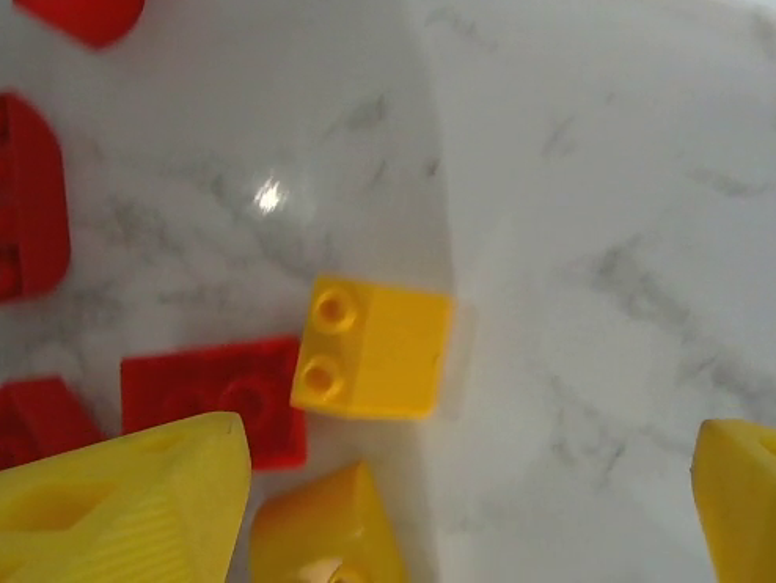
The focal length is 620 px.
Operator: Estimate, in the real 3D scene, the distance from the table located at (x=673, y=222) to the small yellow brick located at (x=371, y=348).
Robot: ~8.8 cm.
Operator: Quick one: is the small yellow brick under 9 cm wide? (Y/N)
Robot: Y.
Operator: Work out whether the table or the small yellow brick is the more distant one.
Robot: The table.
